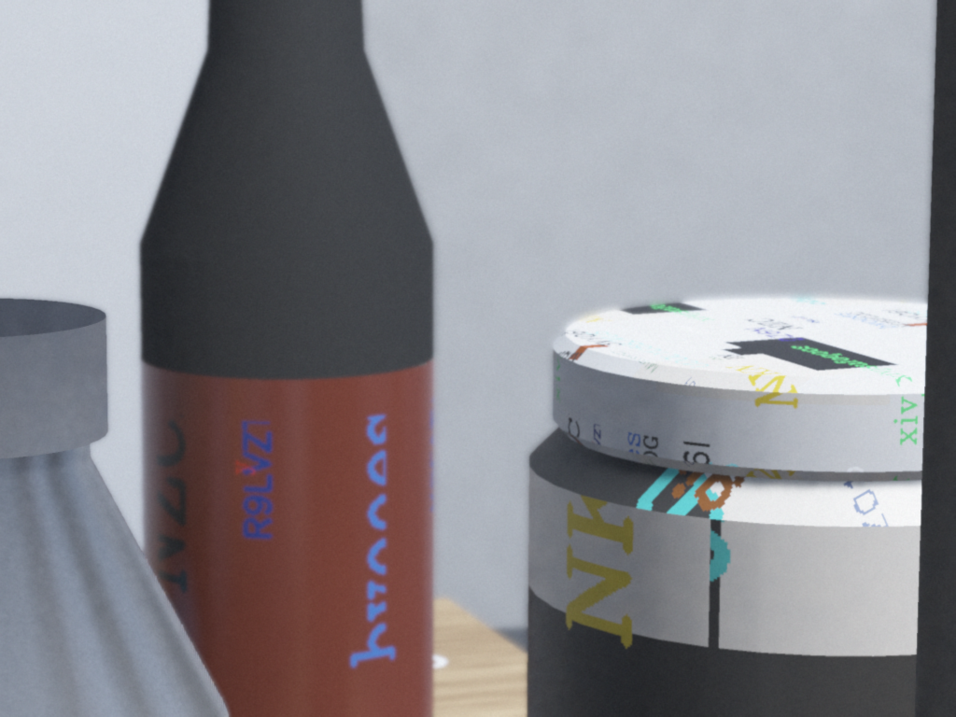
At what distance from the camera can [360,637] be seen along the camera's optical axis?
1.906ft

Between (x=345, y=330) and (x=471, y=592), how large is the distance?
2745 millimetres

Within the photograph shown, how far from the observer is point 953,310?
1.008 ft

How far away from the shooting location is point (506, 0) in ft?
10.487

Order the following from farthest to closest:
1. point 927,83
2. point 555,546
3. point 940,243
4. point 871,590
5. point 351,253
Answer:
1. point 927,83
2. point 351,253
3. point 555,546
4. point 871,590
5. point 940,243

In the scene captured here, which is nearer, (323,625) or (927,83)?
(323,625)

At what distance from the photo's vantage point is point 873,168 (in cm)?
326.7

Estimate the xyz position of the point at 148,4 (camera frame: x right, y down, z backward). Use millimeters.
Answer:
(-110, -118, -978)

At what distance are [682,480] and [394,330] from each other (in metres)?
0.168

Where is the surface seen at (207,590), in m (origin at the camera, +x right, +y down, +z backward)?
(-0.053, 0.046, -0.579)

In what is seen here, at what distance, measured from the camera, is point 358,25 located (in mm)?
582

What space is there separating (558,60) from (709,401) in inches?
111.07

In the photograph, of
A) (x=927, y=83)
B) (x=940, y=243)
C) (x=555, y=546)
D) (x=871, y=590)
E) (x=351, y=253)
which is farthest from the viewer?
(x=927, y=83)

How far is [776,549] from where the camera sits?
0.408 metres

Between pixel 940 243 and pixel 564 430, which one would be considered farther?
pixel 564 430

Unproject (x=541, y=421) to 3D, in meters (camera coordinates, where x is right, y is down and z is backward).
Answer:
(0.072, 0.071, -3.277)

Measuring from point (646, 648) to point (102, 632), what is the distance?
125mm

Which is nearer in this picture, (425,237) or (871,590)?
(871,590)

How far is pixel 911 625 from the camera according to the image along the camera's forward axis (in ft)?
1.343

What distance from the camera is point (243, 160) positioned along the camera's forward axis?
1.867 feet

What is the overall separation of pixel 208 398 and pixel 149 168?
16.75 inches

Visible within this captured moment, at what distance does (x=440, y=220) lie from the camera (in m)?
3.229

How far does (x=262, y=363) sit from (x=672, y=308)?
12.0 cm
